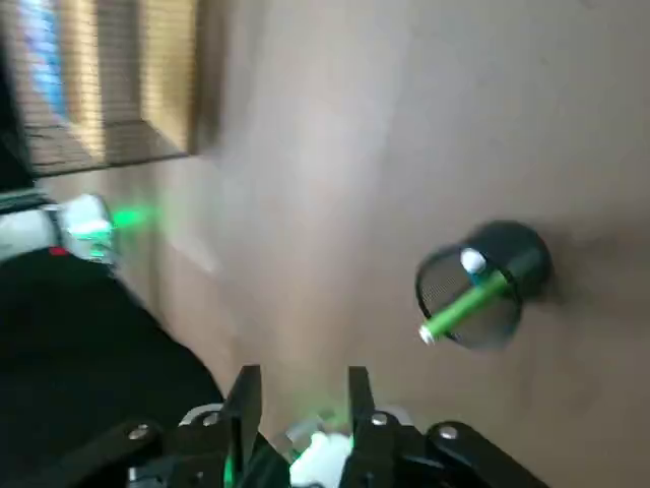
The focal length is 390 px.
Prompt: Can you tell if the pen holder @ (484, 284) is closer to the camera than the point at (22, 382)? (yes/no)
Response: Yes

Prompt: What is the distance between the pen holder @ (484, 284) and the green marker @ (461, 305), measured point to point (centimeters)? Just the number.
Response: 2.9

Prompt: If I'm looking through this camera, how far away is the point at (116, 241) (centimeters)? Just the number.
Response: 118.0

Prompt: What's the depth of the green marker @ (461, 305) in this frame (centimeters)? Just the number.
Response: 32.0

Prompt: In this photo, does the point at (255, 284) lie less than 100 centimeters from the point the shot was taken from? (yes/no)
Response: Yes

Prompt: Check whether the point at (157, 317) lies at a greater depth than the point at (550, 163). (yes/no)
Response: Yes

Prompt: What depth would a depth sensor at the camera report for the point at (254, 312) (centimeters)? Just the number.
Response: 74.3

